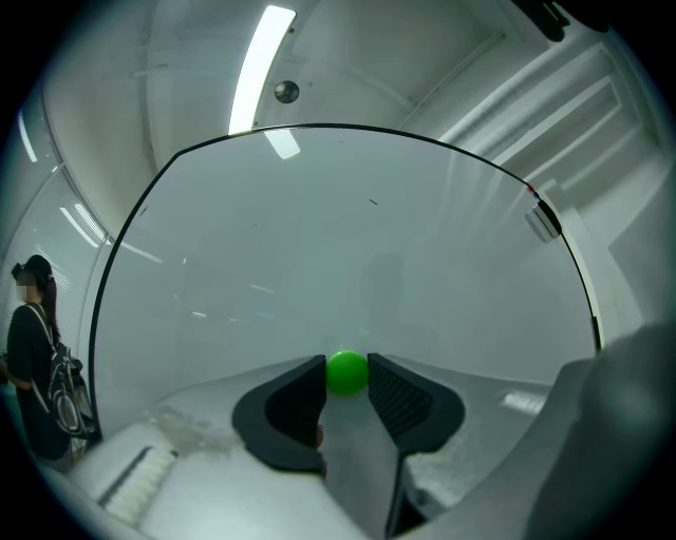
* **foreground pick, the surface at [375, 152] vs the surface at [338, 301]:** the surface at [338, 301]
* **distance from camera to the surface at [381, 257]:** 5.8 inches
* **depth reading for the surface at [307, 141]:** 9.3 inches
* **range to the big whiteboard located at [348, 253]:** 5.7 inches
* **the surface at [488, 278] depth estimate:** 5.9 inches
